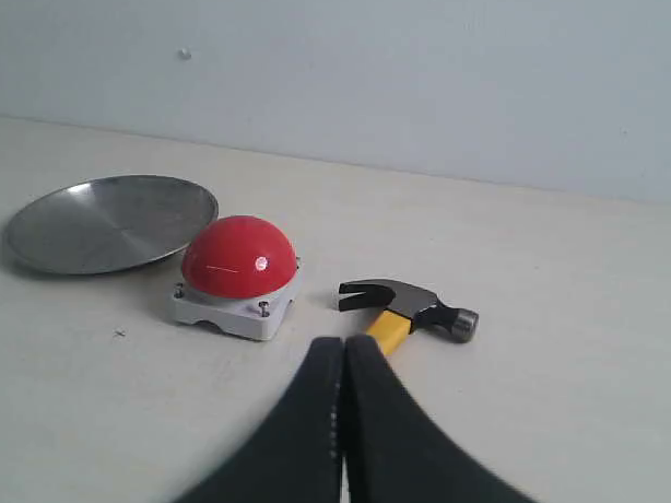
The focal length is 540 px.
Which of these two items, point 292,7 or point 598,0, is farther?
point 292,7

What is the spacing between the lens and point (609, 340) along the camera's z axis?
43.4 centimetres

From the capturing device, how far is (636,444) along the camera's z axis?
1.143 ft

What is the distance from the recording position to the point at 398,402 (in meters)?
0.089

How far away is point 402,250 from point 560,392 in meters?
0.211

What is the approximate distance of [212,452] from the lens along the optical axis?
0.340 meters

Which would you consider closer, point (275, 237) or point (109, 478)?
point (109, 478)

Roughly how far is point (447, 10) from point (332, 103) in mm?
186

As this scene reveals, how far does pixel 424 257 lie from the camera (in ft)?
1.768

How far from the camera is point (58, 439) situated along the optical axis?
34.8cm

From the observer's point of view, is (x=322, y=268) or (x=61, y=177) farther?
(x=61, y=177)

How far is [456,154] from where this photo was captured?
2.271ft

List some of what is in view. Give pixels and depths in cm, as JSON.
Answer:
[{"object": "red button", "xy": [238, 258], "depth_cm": 41.1}, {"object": "silver plate", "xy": [108, 222], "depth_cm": 58.8}]

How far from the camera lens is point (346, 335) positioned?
434 mm

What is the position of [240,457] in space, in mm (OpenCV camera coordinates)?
(-13, 27, 74)

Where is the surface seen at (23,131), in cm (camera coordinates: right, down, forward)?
(-48.6, -18.7, 84.3)

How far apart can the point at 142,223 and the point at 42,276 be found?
11.7 cm

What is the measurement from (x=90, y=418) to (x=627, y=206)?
0.606m
